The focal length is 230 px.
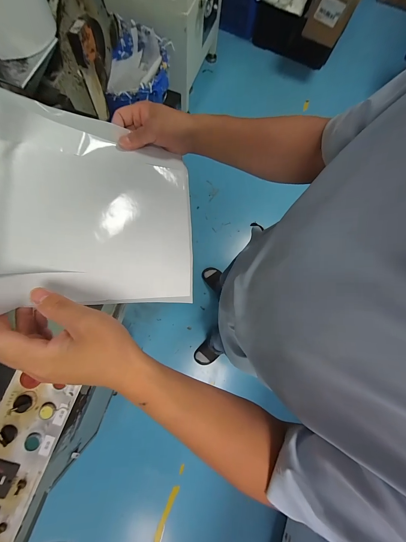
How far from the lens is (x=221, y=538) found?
46.93 inches

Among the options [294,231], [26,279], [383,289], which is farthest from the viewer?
[294,231]

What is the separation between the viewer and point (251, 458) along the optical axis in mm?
236

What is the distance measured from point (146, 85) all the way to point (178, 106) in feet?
2.12

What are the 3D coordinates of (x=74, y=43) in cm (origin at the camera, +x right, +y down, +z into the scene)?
(-25.2, -43.5, 45.3)

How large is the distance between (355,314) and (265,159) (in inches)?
11.86

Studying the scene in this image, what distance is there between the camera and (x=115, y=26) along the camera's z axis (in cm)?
71.7

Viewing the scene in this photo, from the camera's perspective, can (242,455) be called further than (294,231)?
No

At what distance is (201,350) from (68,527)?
3.853 feet

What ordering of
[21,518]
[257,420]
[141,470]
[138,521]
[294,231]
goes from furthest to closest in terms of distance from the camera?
[141,470]
[138,521]
[21,518]
[294,231]
[257,420]

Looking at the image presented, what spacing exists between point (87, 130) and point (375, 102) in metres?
0.35

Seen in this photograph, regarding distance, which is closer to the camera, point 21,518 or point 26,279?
point 26,279

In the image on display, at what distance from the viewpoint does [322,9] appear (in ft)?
5.03

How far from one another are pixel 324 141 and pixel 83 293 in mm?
384

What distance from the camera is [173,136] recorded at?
358 mm

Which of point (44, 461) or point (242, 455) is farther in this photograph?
point (44, 461)

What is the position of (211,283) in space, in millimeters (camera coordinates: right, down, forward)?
(39, 81, 1439)

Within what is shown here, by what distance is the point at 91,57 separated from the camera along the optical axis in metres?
0.49

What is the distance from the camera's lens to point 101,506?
4.327 ft

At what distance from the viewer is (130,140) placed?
34.8 centimetres

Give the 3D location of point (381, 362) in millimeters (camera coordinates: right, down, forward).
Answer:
(131, 69, 181)

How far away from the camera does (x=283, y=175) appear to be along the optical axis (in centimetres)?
41.8

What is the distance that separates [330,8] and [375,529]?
7.517 ft
